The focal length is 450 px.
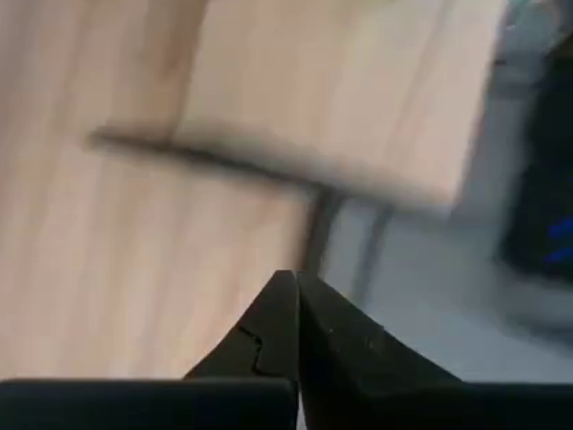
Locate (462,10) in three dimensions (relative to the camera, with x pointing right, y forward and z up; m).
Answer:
(0.105, 0.274, 0.123)

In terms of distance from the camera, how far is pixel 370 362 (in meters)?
0.06

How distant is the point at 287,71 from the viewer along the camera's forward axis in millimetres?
206

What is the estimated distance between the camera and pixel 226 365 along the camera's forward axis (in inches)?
2.42

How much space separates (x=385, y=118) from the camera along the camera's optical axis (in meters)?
0.25

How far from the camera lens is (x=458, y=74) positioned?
281mm

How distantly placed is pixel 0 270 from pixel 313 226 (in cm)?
25.7

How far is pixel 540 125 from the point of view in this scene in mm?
1929

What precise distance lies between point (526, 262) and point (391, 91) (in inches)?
81.29

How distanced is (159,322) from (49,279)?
0.298 feet

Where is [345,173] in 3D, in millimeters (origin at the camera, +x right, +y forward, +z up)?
(30, 237, 22)

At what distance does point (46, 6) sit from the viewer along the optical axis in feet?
0.88

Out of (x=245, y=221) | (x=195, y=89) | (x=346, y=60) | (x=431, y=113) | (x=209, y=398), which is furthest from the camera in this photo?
(x=245, y=221)

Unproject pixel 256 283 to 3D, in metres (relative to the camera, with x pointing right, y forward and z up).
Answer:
(-0.027, 0.400, -0.060)

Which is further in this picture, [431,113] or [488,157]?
[488,157]

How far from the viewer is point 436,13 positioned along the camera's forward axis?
260 millimetres

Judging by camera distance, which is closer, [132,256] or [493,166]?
[132,256]

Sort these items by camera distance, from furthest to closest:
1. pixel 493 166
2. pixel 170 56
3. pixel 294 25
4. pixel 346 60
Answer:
pixel 493 166, pixel 170 56, pixel 346 60, pixel 294 25

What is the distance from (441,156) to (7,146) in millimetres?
268

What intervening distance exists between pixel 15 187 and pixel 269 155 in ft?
0.57

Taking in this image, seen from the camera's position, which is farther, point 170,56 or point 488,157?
point 488,157

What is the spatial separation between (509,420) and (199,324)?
1.166ft

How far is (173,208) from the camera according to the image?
340mm
